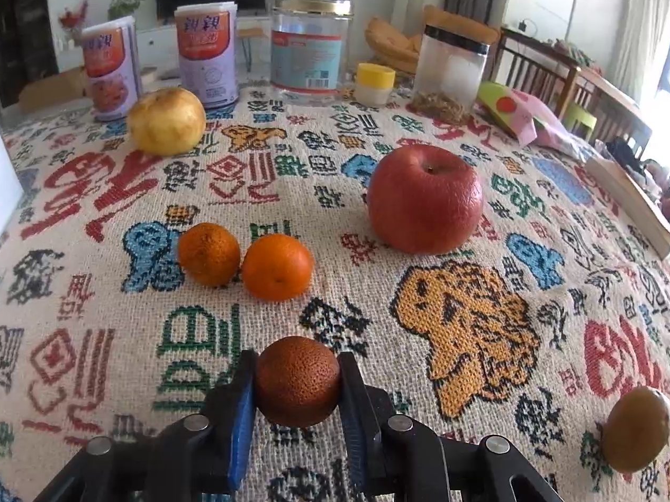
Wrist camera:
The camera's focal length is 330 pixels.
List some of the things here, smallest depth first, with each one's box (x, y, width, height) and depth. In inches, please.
- small orange: [241, 233, 73, 69]; 5.5 in
- small orange: [177, 222, 64, 65]; 5.6 in
- red apple: [367, 144, 116, 110]; 5.9 in
- clear jar black lid: [424, 24, 65, 32]; 10.5 in
- pink plastic bag: [478, 81, 117, 81]; 11.8 in
- small yellow lid jar: [354, 63, 41, 44]; 12.3 in

